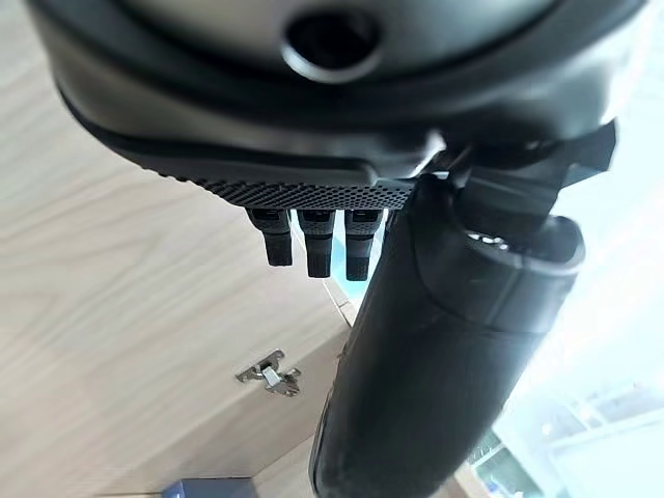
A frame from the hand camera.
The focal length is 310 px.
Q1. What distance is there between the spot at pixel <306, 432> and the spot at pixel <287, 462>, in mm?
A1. That's roughly 95 mm.

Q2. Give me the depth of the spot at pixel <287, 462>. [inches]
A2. Approximately 22.8 in.

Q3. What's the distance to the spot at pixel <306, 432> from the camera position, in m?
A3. Roughly 0.537 m.

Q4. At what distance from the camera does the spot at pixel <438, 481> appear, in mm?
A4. It's about 77 mm away.

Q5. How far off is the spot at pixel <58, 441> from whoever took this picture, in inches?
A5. Depth: 11.3 in.

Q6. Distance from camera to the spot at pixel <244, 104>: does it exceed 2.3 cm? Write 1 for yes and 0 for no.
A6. 1

